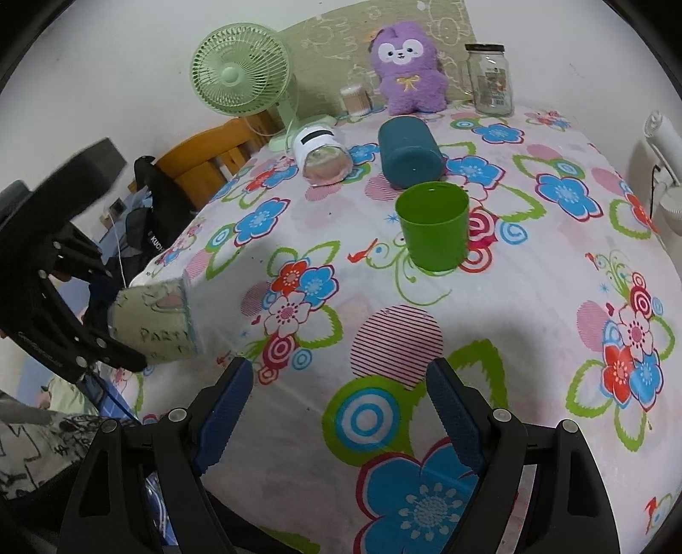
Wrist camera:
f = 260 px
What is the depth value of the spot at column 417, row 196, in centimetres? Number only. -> 18.2
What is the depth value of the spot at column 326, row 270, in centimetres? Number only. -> 22.1
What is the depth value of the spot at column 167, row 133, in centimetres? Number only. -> 69.9
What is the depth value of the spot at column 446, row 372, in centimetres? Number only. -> 9.7
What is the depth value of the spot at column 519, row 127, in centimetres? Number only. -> 28.1
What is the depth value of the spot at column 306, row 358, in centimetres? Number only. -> 17.6
